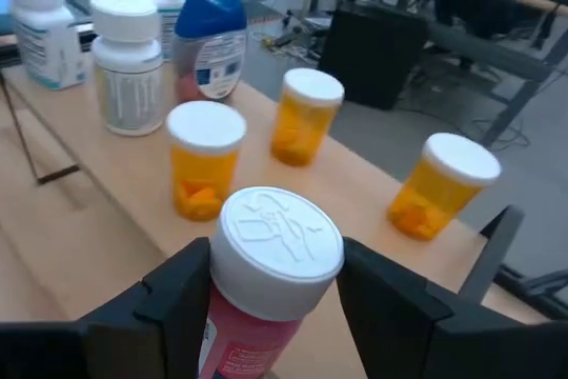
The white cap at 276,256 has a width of three centimetres.
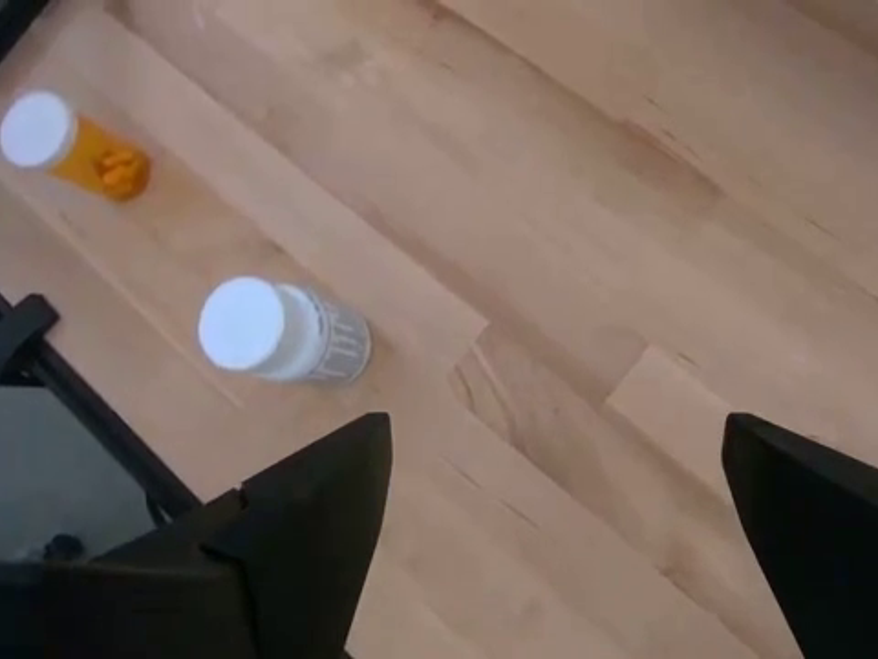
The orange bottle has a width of four centimetres.
